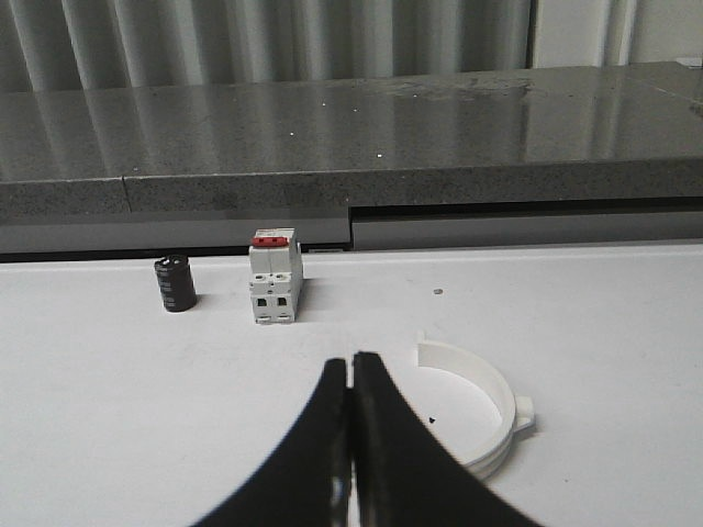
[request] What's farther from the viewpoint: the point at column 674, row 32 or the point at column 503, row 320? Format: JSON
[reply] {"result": "point at column 674, row 32"}
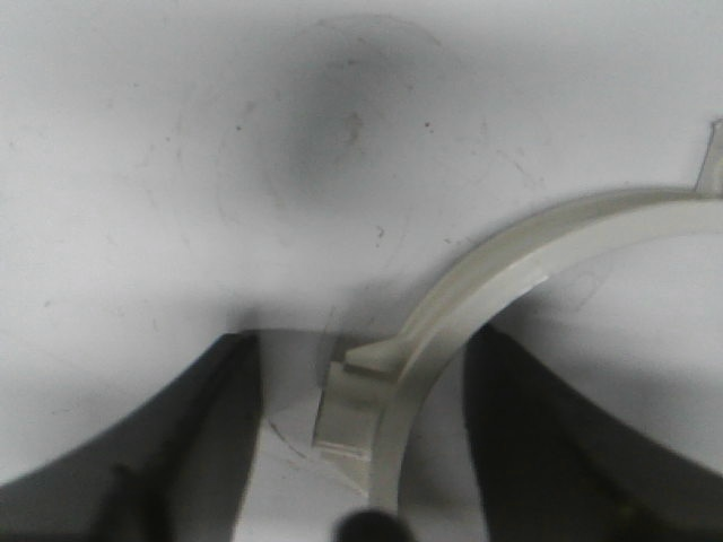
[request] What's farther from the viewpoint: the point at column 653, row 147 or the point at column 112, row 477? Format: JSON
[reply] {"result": "point at column 653, row 147"}
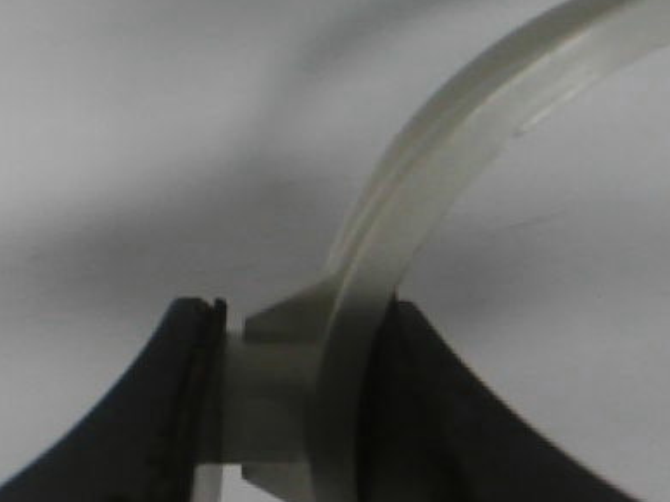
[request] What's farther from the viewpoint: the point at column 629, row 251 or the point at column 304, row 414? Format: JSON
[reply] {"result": "point at column 629, row 251"}
